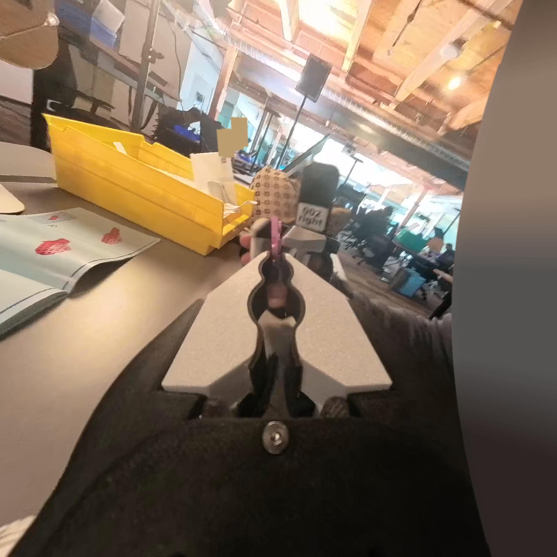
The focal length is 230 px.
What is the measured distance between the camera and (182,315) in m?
0.087

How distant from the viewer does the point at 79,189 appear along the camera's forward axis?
14.91 inches

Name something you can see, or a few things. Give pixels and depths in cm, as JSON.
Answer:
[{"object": "yellow bin", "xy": [136, 180], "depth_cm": 35.4}, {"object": "grey table", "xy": [90, 346], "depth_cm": 17.8}, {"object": "open pale-blue booklet", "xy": [60, 246], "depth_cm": 23.3}]

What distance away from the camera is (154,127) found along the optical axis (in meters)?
2.971

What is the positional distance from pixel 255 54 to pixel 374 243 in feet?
14.787

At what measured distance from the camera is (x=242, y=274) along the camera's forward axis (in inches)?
4.35

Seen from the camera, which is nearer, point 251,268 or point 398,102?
point 251,268

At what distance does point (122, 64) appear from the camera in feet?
5.843

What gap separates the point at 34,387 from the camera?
5.58 inches

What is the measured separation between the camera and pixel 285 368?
9.80 inches

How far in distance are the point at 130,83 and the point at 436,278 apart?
4.919 metres

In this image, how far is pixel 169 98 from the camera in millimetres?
2395

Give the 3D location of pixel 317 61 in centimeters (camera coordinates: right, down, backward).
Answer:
(37.6, -210.8, -226.9)

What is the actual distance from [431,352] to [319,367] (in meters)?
0.341

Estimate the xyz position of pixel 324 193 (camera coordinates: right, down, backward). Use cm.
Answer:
(5.6, -10.3, -28.5)

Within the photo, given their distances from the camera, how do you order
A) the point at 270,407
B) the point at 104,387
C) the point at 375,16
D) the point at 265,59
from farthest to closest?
the point at 265,59 > the point at 375,16 > the point at 270,407 > the point at 104,387

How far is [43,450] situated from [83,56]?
253.7cm

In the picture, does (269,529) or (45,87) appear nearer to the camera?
(269,529)
